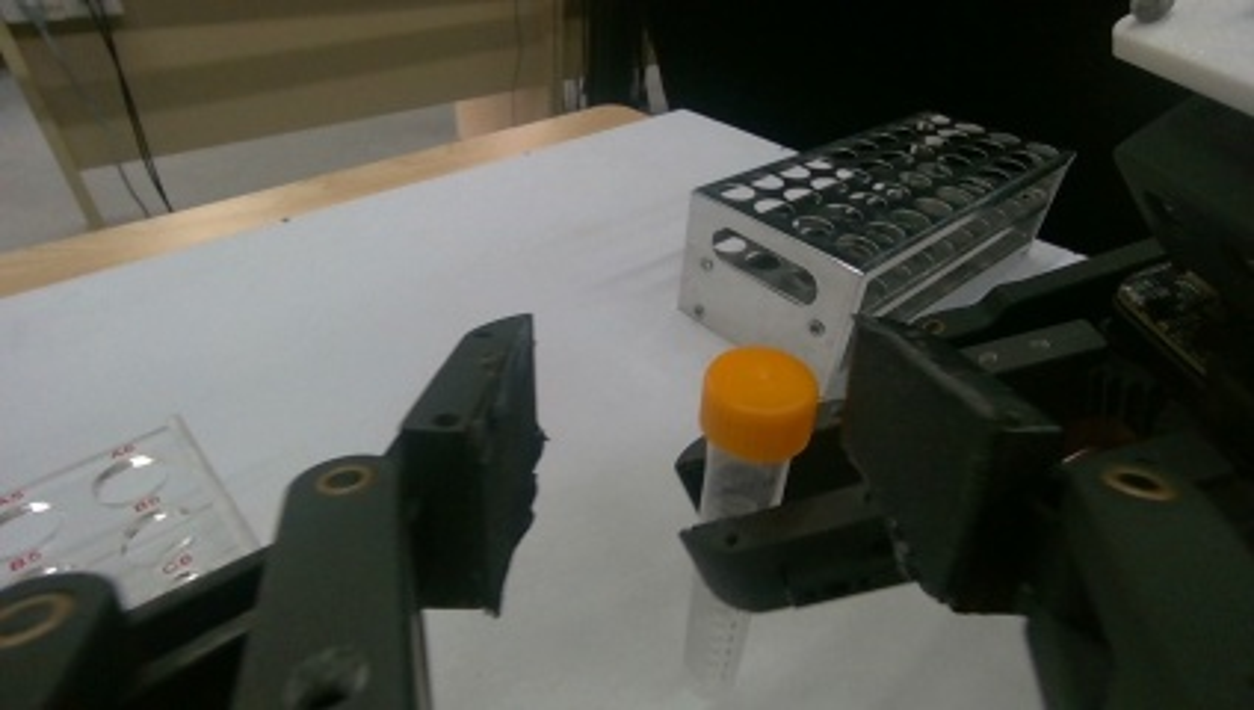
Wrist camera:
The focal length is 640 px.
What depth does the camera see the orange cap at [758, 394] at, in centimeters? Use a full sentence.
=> The camera is separated from the orange cap at [758, 394] by 12cm.
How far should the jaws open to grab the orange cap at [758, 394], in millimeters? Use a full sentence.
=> From the image, the width of the orange cap at [758, 394] is estimated at 21mm.
